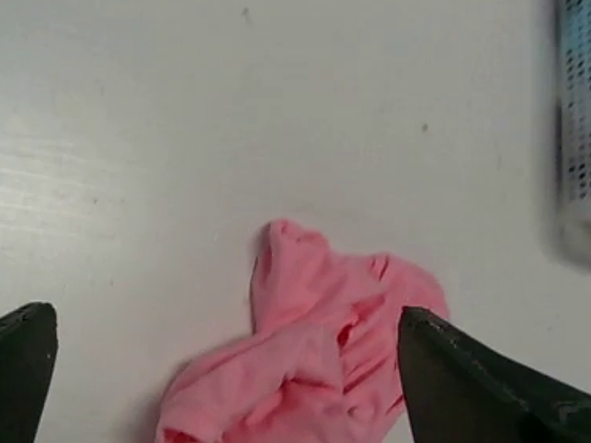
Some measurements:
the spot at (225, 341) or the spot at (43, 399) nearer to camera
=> The spot at (43, 399).
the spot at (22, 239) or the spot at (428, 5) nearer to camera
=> The spot at (22, 239).
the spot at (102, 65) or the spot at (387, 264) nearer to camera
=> The spot at (102, 65).
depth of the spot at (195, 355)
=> Approx. 42.8 cm.
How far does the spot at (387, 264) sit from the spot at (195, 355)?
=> Approx. 18.5 cm.
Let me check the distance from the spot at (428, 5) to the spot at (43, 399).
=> Approx. 56.9 cm.
